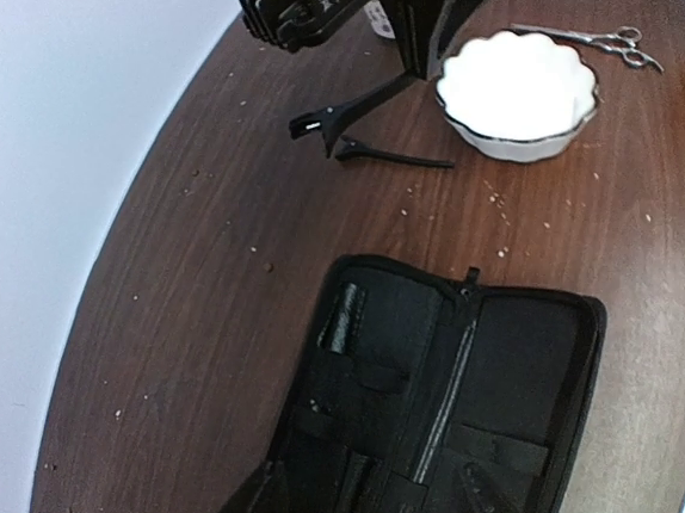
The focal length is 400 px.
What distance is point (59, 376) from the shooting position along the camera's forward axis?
0.466 metres

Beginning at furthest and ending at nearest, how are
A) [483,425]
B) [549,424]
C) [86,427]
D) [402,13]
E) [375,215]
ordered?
[86,427] → [375,215] → [483,425] → [549,424] → [402,13]

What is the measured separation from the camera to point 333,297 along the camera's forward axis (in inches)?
11.98

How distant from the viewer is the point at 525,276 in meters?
0.277

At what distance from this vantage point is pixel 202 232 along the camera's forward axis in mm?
431

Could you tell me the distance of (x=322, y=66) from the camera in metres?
0.460

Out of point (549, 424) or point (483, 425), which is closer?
point (549, 424)

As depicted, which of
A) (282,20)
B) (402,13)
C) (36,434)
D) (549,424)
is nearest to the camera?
(282,20)

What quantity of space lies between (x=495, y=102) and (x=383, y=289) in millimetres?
199

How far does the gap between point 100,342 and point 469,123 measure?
1.592 ft

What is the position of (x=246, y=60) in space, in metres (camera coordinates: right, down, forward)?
(-0.145, -0.292, 0.541)

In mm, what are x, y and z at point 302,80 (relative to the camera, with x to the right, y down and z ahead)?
(-51, -217, 463)

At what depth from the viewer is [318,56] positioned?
47.2cm

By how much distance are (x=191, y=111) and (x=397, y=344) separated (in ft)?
1.520

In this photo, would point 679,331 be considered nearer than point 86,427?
Yes

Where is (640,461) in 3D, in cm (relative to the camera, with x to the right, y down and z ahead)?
(20.0, 13.7, 19.4)

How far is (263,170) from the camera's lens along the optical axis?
1.404ft

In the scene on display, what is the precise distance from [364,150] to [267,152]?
12.4 cm

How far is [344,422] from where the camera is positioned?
0.274 metres

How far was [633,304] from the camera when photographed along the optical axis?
23.5 cm

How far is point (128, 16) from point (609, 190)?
2.175ft

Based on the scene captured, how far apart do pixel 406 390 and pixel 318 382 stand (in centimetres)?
6.6

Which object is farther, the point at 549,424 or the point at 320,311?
the point at 320,311
